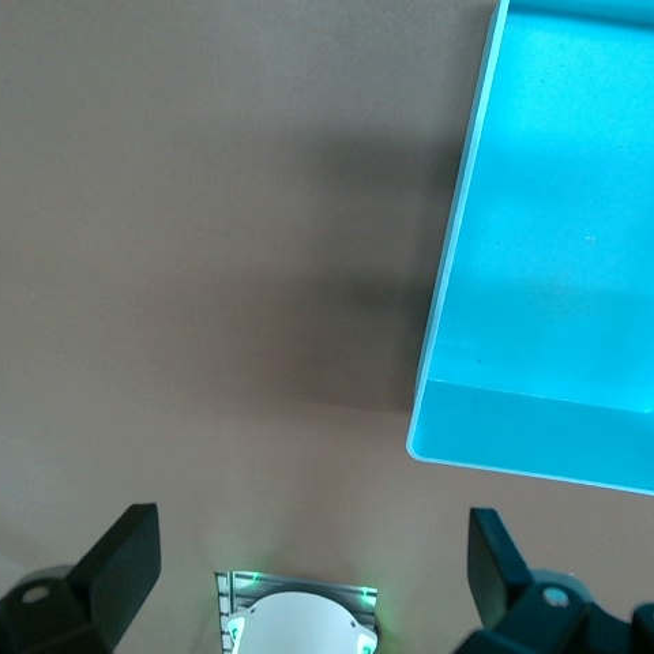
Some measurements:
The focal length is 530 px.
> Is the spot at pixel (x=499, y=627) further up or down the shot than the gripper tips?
down
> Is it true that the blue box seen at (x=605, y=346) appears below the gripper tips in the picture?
no
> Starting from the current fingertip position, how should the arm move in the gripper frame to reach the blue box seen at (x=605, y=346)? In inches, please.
right 9.2, up 0.4, forward 11.5
